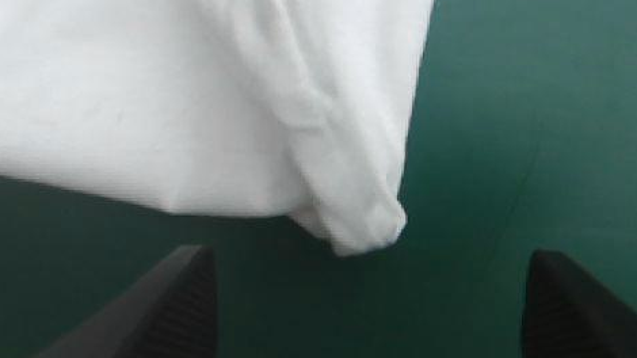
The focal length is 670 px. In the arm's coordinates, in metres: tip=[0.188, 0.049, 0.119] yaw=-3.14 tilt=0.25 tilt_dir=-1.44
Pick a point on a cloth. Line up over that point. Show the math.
Cloth: at (182, 12)
Spot straight below the gripper: (372, 249)
Gap right in the picture ≈ -0.046 m
Gap up in the picture ≈ 0.052 m
Picture right, in the arm's axes = (cos(yaw), sin(yaw)) = (cos(-3.14), sin(-3.14)) = (-1.000, -0.002)
Picture up, in the arm's axes = (-sin(yaw), cos(yaw)) = (0.002, -1.000)
Move = gap right × picture right + gap up × picture up = -0.046 × (-1.000, -0.002) + 0.052 × (0.002, -1.000) = (0.046, -0.052) m
Target = tip + move = (0.188, 0.049) + (0.046, -0.052) = (0.234, -0.003) m
Distance to move = √(0.046² + (-0.052)²) = 0.069 m
Already lined up (within 0.02 m)? 0.069 ≥ 0.02, so no
